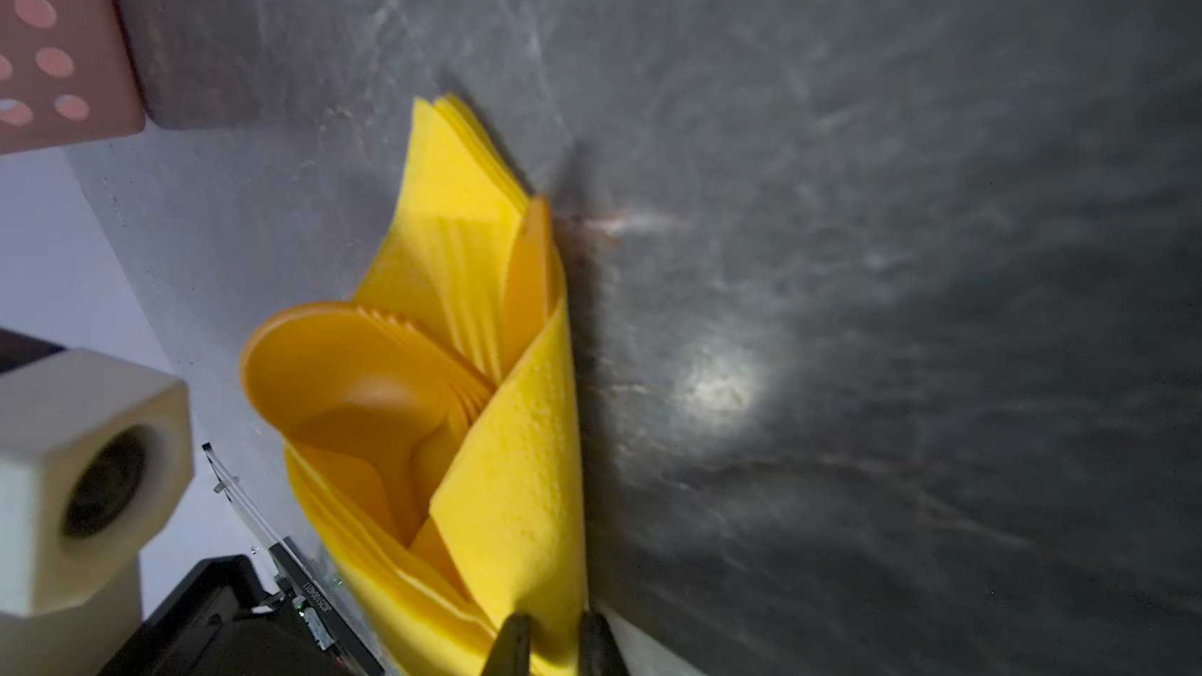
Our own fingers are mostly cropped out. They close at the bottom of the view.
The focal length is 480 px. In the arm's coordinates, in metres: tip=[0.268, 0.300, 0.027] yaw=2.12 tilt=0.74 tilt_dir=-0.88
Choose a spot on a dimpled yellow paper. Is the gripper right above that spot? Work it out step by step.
Dimpled yellow paper: at (505, 521)
Where the gripper would land: (546, 638)
Gap right in the picture ~ -0.010 m
Gap up in the picture ~ 0.026 m
Picture right, in the arm's axes = (cos(yaw), sin(yaw)) = (cos(2.12), sin(2.12)) = (-0.522, 0.853)
Picture up, in the arm's axes = (-sin(yaw), cos(yaw)) = (-0.853, -0.522)
Move = gap right * picture right + gap up * picture up = -0.010 * (-0.522, 0.853) + 0.026 * (-0.853, -0.522) = (-0.017, -0.022) m
Goal = tip + move = (0.268, 0.300) + (-0.017, -0.022) = (0.251, 0.278) m
Length of the move = sqrt((-0.017)**2 + (-0.022)**2) = 0.028 m
Lined up (within 0.02 m)? 0.028 >= 0.02, so no
